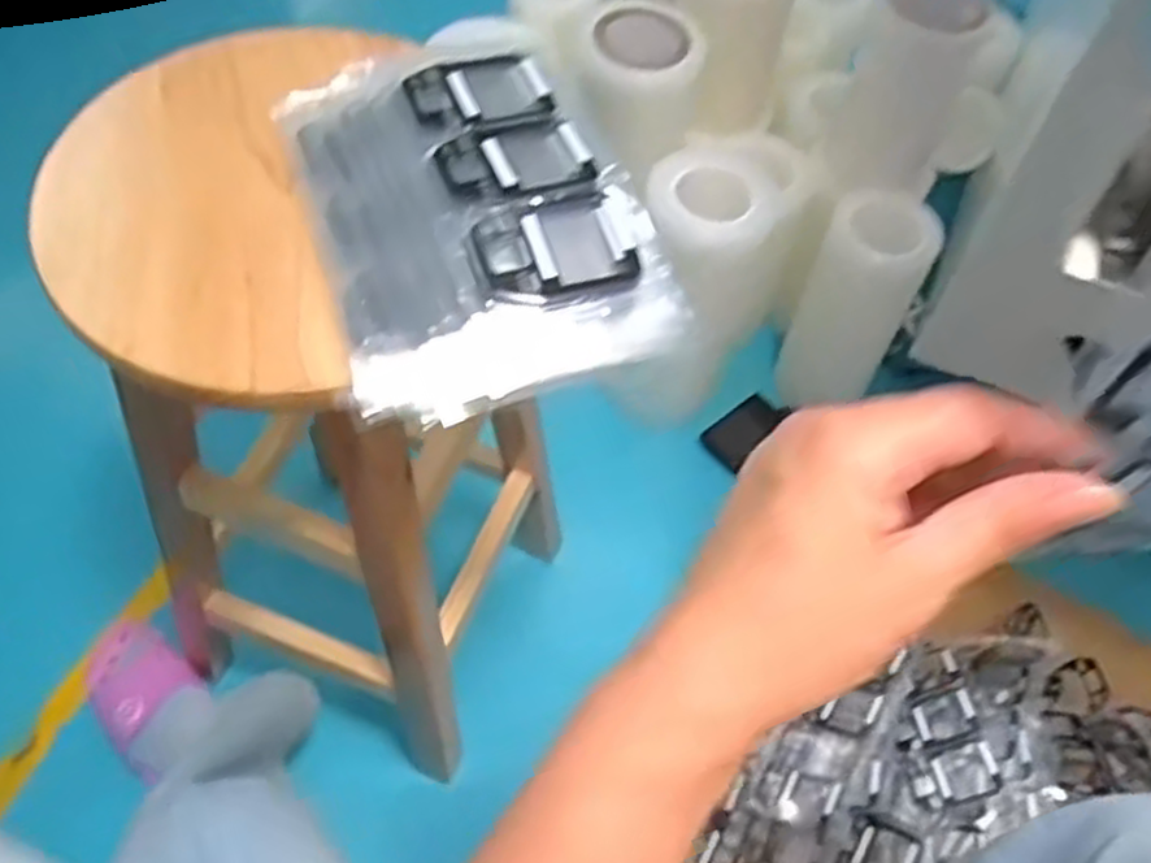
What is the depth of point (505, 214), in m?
0.485
